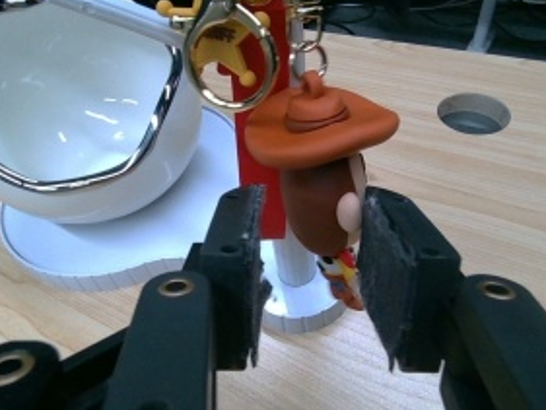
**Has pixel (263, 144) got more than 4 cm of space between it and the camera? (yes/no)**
yes

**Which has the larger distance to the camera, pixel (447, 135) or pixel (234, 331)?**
pixel (447, 135)

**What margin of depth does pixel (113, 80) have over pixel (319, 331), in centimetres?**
7.0

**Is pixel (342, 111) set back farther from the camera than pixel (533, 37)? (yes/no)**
no

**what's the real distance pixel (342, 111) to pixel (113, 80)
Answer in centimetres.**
23.3

